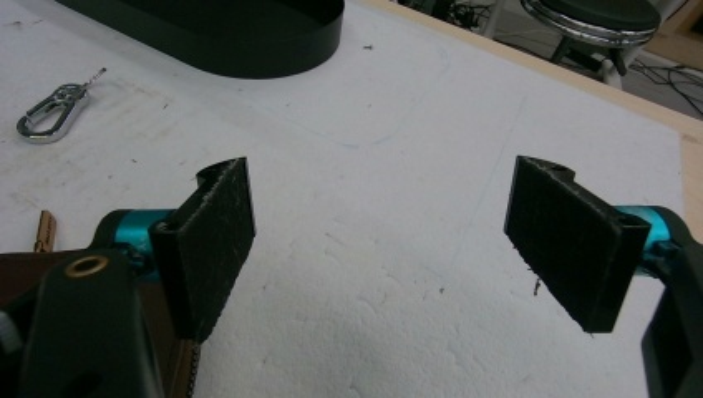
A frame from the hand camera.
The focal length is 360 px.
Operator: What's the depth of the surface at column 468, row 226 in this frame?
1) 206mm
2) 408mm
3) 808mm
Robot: 1)
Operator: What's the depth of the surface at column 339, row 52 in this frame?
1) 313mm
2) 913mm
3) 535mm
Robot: 1)
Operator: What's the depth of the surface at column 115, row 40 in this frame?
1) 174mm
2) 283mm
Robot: 2)
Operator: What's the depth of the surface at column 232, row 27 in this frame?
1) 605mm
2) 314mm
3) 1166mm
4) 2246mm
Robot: 2)
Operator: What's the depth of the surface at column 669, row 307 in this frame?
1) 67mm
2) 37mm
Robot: 1)
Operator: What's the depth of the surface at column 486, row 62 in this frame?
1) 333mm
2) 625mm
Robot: 1)
